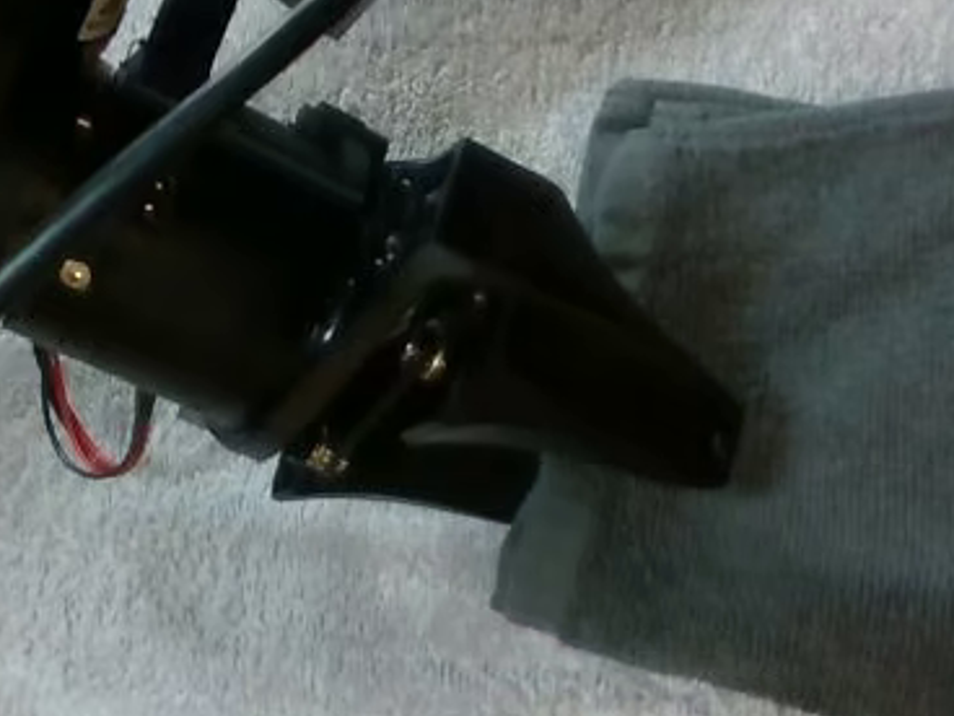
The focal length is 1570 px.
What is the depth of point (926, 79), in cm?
36.8
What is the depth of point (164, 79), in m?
0.301
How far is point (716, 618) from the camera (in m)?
0.350
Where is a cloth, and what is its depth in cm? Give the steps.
Location: (934, 284)
Edges: (820, 713), (914, 97)
Size in pixels = sqrt((914 - 820)^2 + (713 - 97)^2) = 623 px
True size ≈ 14.2 cm
Distance from the camera = focal length * true size / size in pixels = 1570 * 14.2 / 623 = 35.8 cm
